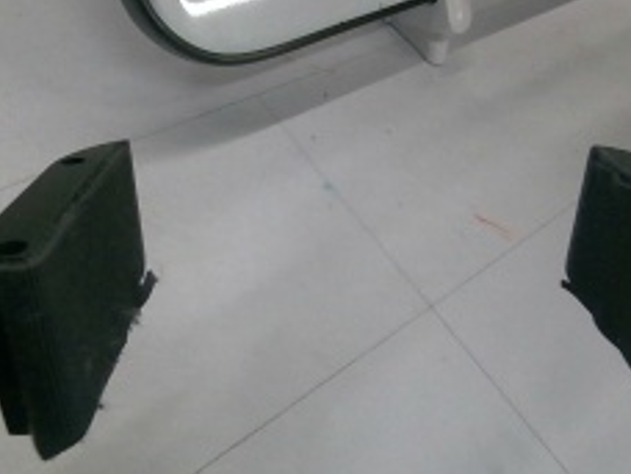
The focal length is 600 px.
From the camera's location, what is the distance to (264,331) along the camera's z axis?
6.44 inches

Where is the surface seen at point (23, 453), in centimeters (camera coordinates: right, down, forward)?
(-6.5, 4.8, 13.4)

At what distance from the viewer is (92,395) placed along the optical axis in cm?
8.5

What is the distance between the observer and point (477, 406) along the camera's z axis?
0.548 feet

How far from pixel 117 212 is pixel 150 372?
0.218 feet

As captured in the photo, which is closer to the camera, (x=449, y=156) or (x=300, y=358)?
(x=300, y=358)

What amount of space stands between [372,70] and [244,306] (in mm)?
112

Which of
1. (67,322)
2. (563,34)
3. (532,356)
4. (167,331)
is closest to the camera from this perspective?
(67,322)

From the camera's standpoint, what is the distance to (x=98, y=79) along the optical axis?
0.196 metres

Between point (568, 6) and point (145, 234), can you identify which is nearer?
point (145, 234)

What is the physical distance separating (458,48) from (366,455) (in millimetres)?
173

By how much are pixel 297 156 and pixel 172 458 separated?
0.333 feet

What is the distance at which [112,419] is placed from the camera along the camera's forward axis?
142 mm

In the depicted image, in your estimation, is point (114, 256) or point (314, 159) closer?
point (114, 256)

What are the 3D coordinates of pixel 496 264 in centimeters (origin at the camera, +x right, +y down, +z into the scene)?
(5.9, 0.9, 19.5)

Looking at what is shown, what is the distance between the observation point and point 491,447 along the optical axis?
0.529 ft

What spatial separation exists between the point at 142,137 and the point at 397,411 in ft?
0.368

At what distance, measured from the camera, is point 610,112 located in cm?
25.3

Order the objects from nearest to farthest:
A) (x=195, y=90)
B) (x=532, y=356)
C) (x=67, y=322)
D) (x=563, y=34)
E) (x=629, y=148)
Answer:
(x=67, y=322) < (x=532, y=356) < (x=195, y=90) < (x=629, y=148) < (x=563, y=34)

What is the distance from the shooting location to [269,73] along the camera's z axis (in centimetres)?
21.6

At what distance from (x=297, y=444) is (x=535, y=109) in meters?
0.167

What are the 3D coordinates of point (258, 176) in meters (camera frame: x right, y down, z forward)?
(-0.018, -0.019, 0.191)

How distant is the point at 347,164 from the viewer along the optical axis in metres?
0.202
